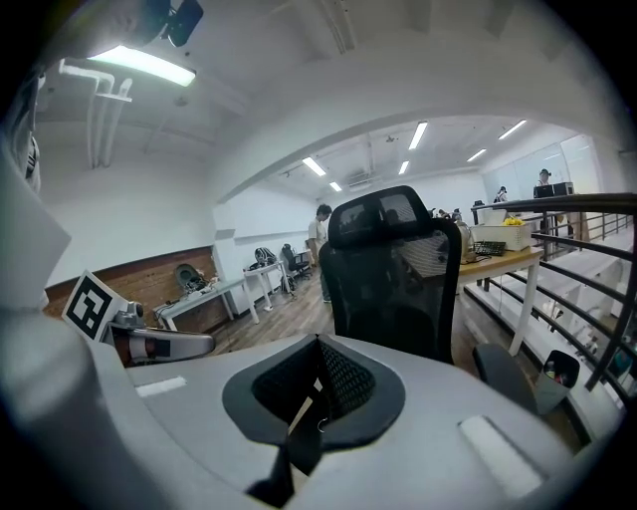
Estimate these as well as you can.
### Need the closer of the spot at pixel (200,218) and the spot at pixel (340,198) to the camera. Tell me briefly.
Going with the spot at pixel (200,218).

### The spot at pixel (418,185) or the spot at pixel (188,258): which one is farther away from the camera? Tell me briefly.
The spot at pixel (418,185) is further away.

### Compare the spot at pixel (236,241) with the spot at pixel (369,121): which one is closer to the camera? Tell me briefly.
Going with the spot at pixel (369,121).

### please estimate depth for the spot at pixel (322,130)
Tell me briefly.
Maybe 1.43 m.

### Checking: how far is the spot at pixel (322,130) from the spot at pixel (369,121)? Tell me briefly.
It comes to 0.53 m.

